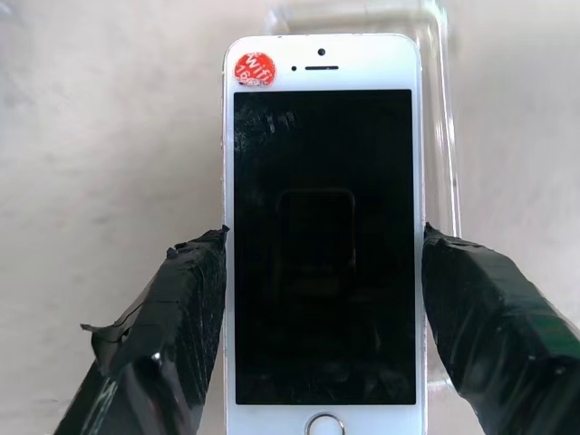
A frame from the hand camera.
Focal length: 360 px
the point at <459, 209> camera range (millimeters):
114
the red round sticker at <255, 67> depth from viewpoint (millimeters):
96
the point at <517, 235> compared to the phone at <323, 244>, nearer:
phone at <323, 244>
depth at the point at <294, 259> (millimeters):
93
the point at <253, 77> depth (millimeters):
96
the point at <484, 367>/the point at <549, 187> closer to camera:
point at <484, 367>
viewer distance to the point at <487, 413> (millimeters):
66
